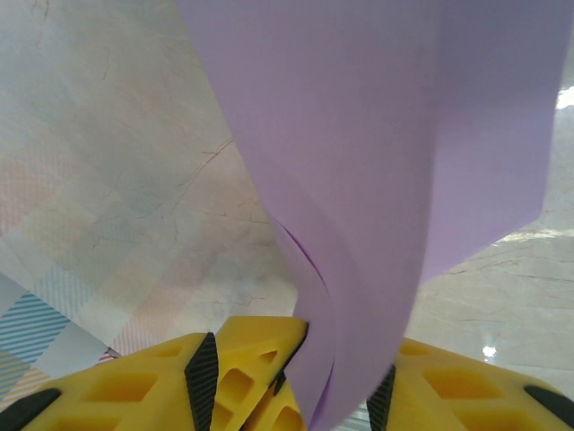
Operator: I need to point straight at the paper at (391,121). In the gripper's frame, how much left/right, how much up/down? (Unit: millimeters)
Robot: 30 right, 52 up
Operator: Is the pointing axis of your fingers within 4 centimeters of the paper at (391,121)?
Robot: nope
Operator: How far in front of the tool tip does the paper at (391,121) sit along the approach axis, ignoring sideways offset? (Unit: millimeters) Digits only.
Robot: 35
